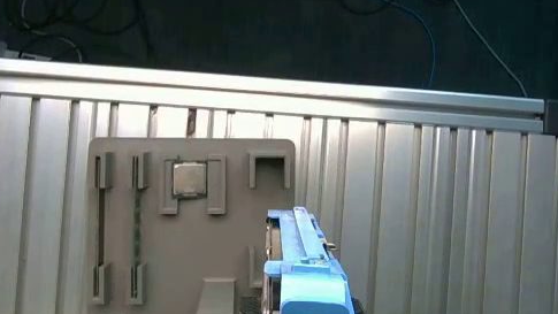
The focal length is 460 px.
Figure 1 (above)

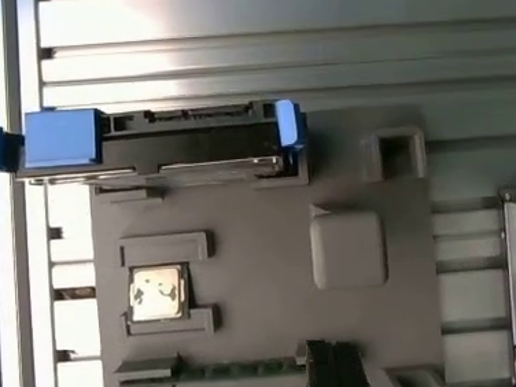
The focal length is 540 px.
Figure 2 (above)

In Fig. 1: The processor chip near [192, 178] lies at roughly 0.453m from the camera.
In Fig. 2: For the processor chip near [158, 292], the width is 0.038m.
